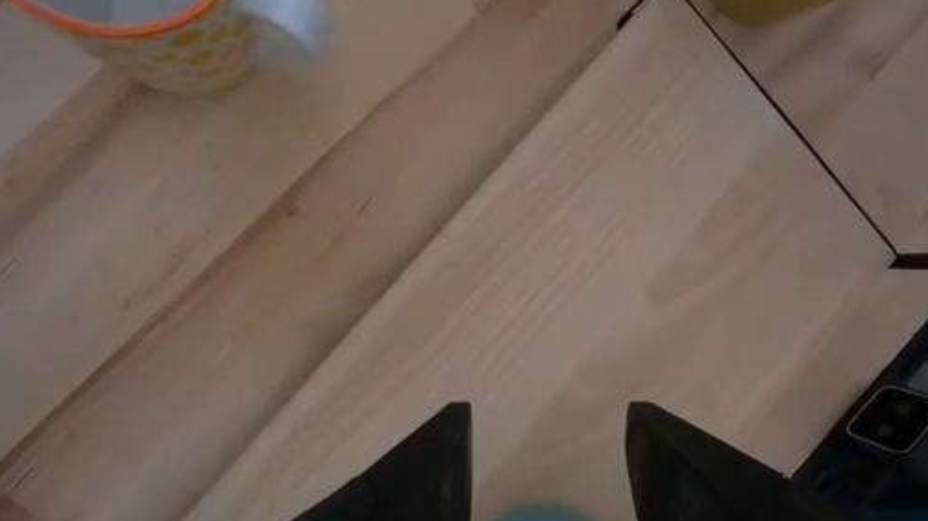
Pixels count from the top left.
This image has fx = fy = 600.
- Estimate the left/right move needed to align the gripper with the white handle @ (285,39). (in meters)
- 0.089 m left
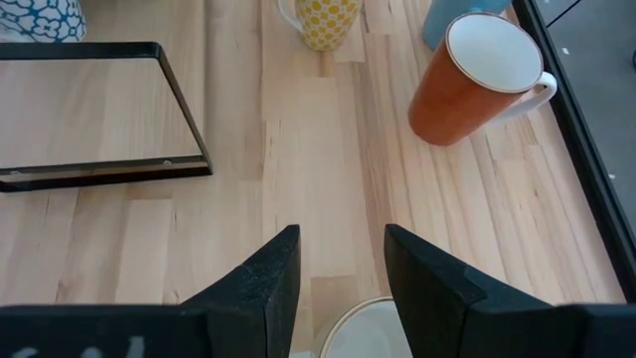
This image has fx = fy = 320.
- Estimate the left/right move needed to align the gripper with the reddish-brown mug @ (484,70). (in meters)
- 0.138 m right
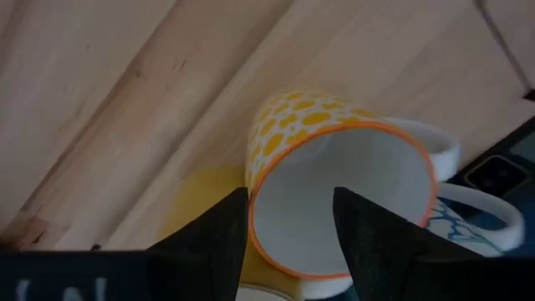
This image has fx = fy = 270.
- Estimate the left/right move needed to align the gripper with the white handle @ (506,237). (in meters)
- 0.130 m right
